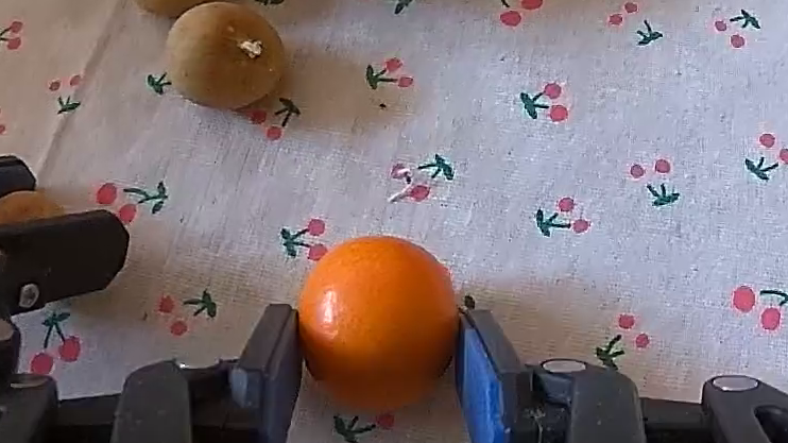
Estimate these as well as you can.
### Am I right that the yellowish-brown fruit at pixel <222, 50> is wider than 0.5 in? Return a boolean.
true

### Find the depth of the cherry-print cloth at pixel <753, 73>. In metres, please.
0.195 m

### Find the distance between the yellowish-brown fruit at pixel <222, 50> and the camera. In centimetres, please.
18.8 cm

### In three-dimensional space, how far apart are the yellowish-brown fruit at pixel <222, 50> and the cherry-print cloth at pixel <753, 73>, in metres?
0.139 m

